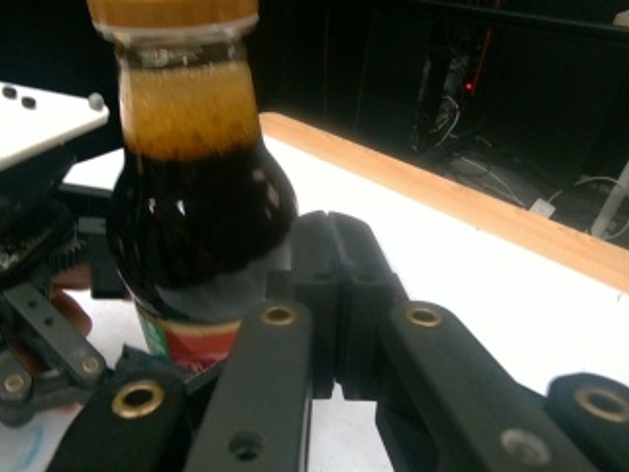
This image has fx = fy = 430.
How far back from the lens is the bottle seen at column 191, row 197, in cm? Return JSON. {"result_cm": 11.7}
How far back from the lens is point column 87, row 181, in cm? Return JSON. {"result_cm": 45.1}
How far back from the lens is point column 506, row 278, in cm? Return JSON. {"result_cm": 36.0}
